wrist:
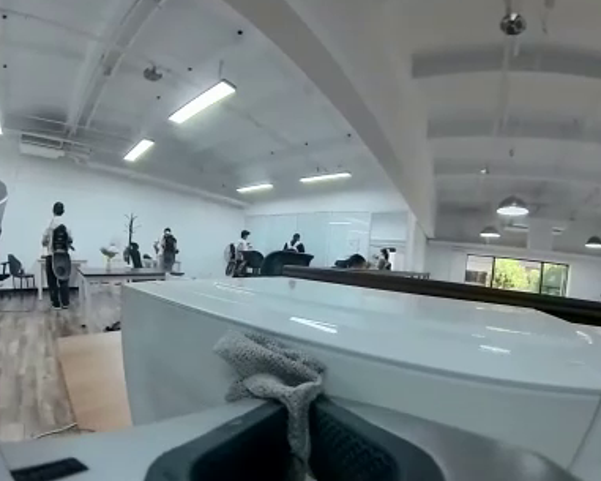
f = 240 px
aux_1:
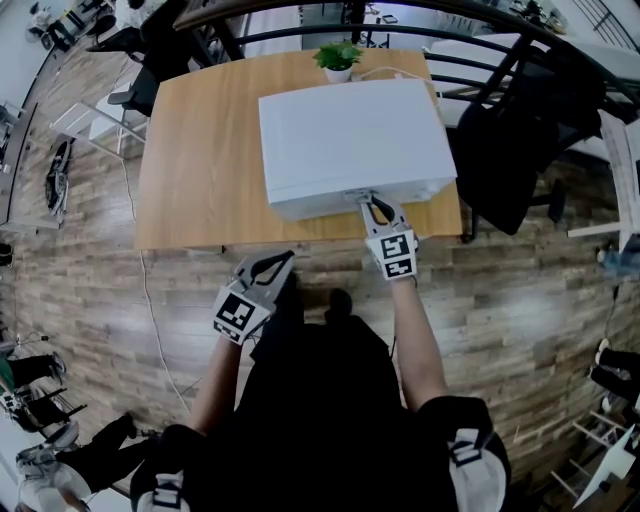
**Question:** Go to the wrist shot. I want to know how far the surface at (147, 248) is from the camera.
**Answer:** 5.31 meters, roughly.

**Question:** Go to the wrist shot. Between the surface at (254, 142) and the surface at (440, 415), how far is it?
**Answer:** Around 5.93 meters.

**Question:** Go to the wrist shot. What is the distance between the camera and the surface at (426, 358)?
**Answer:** Estimated at 0.09 meters.

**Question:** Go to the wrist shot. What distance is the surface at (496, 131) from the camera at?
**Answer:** Approximately 3.36 meters.

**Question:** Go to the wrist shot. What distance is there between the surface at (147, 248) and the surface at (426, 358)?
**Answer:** Around 6.45 meters.

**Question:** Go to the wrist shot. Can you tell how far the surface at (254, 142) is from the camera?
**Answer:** 5.41 meters.

